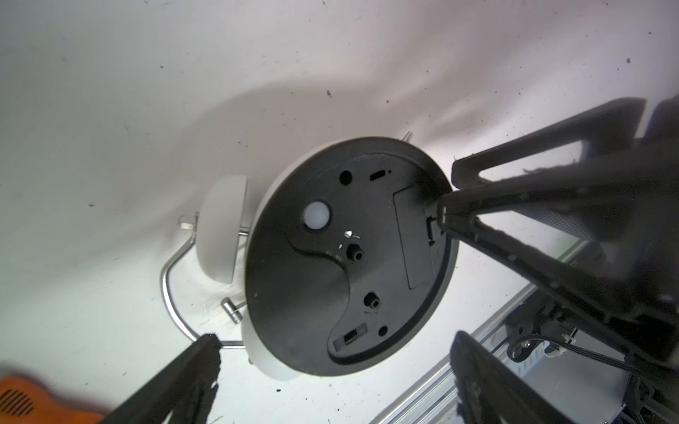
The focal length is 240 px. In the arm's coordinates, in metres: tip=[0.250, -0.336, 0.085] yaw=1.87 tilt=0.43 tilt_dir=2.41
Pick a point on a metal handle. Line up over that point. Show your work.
Metal handle: at (234, 345)
Going straight down, the gripper lands at: (319, 310)
Error right in the picture ≈ -0.044 m
Error up in the picture ≈ -0.051 m
Picture right, in the arm's axes = (cos(yaw), sin(yaw)) = (cos(1.87), sin(1.87)) = (-0.295, 0.956)
Picture up, in the arm's axes = (-sin(yaw), cos(yaw)) = (-0.956, -0.295)
Move = error right × picture right + error up × picture up = -0.044 × (-0.295, 0.956) + (-0.051) × (-0.956, -0.295) = (0.062, -0.027) m
Target = tip + move = (0.250, -0.336) + (0.062, -0.027) = (0.312, -0.363) m
Length of the move = √(0.062² + (-0.027)²) = 0.068 m
Already lined up (within 0.02 m)? 0.068 ≥ 0.02, so no
